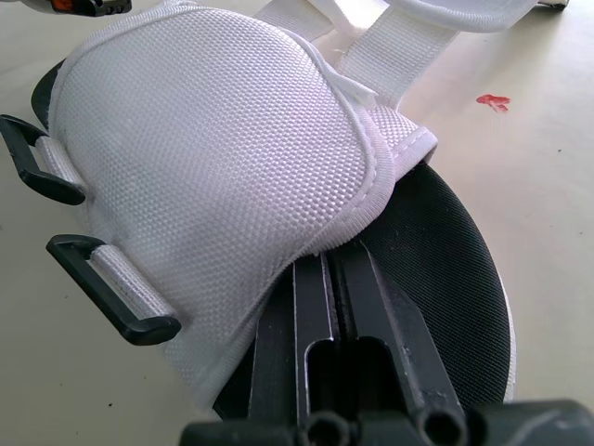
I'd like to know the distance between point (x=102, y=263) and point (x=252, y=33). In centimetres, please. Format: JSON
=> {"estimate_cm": 7.1}
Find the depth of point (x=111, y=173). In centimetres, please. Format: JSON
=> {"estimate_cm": 8.6}
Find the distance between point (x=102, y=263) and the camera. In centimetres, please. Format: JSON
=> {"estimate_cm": 7.6}
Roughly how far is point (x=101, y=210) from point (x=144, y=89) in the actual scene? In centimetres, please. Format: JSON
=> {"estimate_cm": 3.1}
